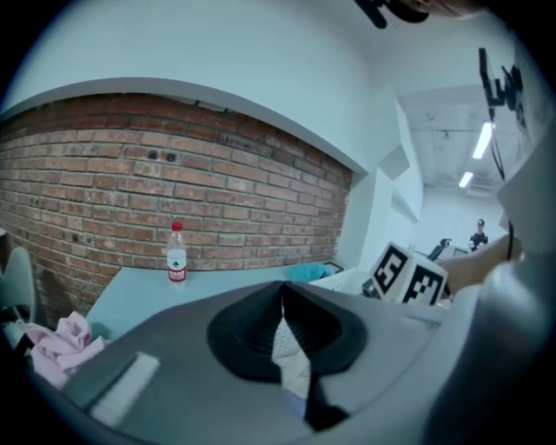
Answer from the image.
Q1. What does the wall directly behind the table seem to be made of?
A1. It seems to be made of bricks.

Q2. Quick one: depth of the bottle at (175,255) in centimetres? No need to be exact.
A2. 33 centimeters

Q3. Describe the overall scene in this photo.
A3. A wide, fisheye view shows an indoor room with a pale table, a bottle standing on it and a crumpled pink item off to the left. Dark gripper parts fill the foreground, and black-and-white square markers are visible on the right. Further back on the right, the room opens into a bright area with ceiling lights.

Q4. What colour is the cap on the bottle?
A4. Red

